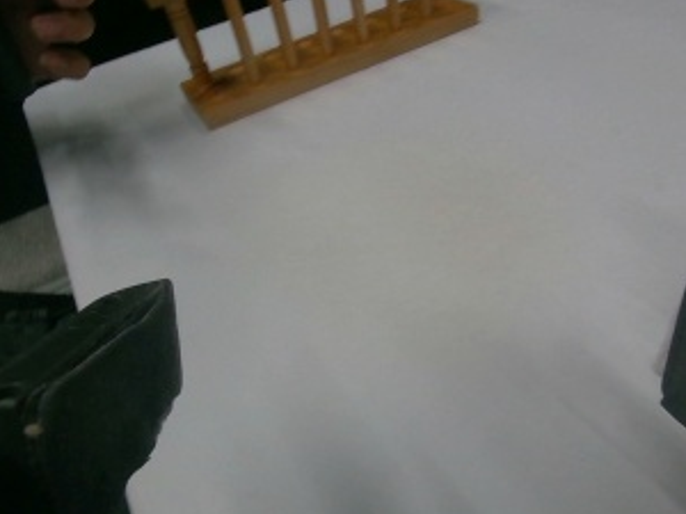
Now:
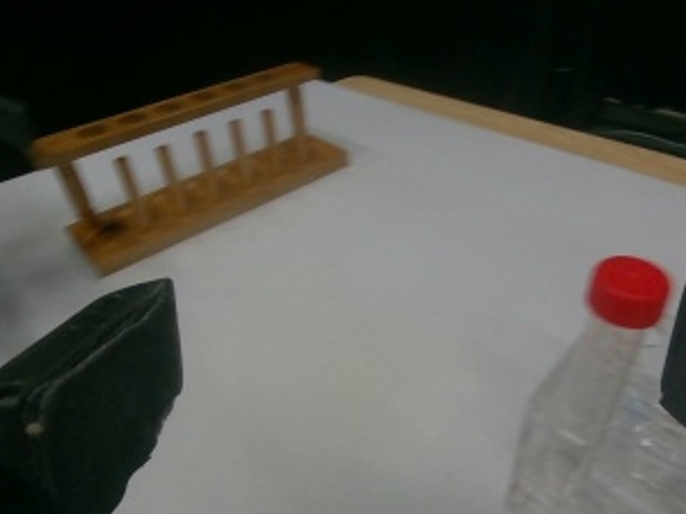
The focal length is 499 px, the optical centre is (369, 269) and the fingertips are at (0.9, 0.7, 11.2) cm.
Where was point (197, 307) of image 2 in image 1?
[305, 165]
